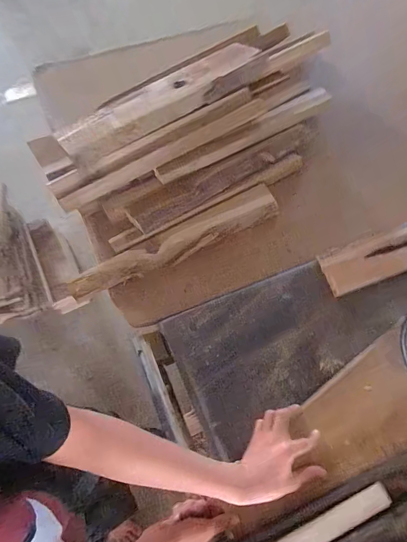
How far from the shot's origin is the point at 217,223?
0.751 metres

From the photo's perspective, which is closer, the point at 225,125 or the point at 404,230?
the point at 404,230

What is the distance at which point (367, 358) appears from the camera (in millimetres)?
549

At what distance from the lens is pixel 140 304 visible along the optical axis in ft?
2.384

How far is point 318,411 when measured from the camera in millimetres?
513

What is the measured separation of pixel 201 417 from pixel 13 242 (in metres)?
1.121

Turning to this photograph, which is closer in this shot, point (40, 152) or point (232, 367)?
point (232, 367)

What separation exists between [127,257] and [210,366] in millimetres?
281

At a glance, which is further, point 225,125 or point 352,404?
point 225,125

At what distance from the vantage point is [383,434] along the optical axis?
0.489 metres

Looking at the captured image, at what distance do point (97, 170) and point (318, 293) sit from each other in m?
0.508

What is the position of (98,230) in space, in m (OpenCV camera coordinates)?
(-0.217, -0.078, 0.763)

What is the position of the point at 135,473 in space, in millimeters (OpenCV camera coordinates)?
(-91, 272, 416)

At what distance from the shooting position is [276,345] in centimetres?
61.4

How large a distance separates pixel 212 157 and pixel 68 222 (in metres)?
1.361

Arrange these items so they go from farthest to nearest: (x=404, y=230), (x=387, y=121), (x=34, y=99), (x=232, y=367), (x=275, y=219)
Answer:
1. (x=34, y=99)
2. (x=387, y=121)
3. (x=275, y=219)
4. (x=404, y=230)
5. (x=232, y=367)

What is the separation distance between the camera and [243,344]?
0.619 meters

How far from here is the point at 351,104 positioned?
1.262 m

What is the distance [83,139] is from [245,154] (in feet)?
1.107

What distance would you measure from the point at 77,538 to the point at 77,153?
0.667 metres

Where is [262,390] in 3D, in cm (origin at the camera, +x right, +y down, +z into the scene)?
(10.9, 22.2, 56.9)

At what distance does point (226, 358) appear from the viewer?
0.610m

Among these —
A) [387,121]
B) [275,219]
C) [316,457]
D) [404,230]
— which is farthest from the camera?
[387,121]
